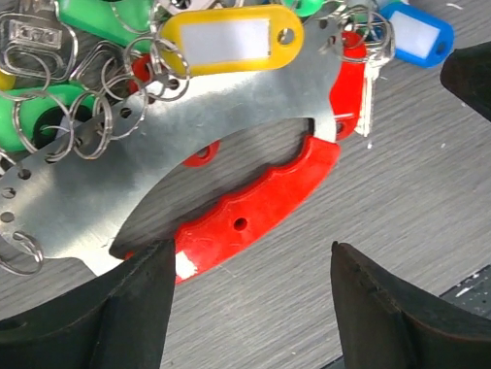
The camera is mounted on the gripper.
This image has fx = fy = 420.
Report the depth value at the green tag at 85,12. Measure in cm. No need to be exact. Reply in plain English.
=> From where the picture was taken, the green tag at 85,12 is about 14 centimeters away.
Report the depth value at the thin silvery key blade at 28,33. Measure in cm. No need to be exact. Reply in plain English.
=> From where the picture was taken, the thin silvery key blade at 28,33 is about 14 centimeters away.
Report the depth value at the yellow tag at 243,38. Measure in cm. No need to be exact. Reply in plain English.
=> From where the picture was taken, the yellow tag at 243,38 is about 14 centimeters away.
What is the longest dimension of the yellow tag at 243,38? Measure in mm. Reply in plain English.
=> A ruler laid along the yellow tag at 243,38 would read about 43 millimeters.
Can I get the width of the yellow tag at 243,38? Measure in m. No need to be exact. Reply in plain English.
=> Side to side, the width of the yellow tag at 243,38 is about 0.02 meters.
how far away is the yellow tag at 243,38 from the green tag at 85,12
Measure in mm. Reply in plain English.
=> The direct distance between the green tag at 85,12 and the yellow tag at 243,38 works out to 53 millimeters.
